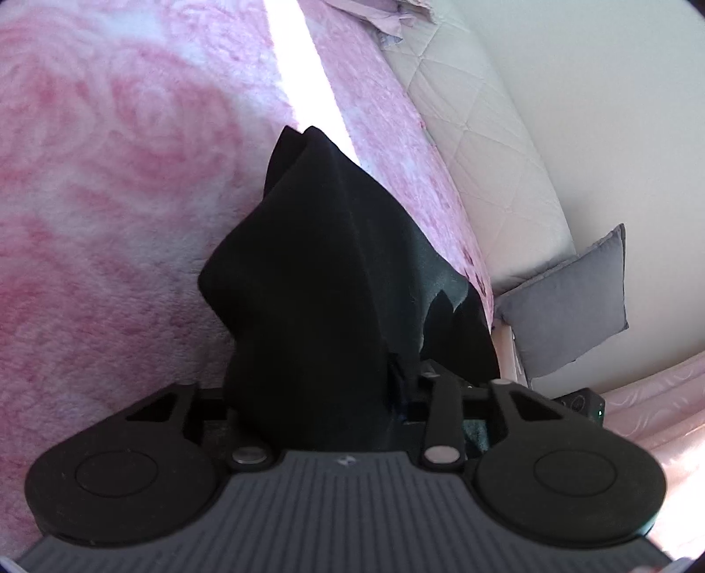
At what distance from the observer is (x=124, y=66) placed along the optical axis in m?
0.12

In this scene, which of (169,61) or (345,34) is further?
(345,34)

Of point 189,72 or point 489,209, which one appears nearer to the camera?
point 189,72

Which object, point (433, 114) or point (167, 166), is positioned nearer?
point (167, 166)

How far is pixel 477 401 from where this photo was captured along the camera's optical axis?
9.0 centimetres

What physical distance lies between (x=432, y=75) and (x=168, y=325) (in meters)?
0.82

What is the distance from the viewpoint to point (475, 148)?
27.12 inches

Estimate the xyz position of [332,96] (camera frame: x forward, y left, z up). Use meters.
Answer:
(0.349, 0.017, 0.222)

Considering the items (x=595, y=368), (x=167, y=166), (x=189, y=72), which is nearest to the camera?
(x=167, y=166)

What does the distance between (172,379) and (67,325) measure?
1.80 inches

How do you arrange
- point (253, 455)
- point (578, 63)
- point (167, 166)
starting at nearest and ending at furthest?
point (253, 455)
point (167, 166)
point (578, 63)

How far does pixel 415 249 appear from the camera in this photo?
0.19 meters

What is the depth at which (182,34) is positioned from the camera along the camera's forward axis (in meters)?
0.17

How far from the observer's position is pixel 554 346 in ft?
2.44

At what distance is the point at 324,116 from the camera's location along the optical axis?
31.1 cm

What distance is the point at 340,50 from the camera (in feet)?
1.49

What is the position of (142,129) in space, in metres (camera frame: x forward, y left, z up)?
(0.129, 0.102, 0.077)

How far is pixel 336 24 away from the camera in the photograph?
0.50 m

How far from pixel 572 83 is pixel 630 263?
58.2cm

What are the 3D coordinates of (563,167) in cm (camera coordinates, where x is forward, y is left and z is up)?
(77.7, -63.8, 34.4)

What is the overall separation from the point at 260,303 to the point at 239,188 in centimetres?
11.1

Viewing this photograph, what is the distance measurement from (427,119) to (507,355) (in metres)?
0.58

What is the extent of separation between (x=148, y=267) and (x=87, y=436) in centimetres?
7.8
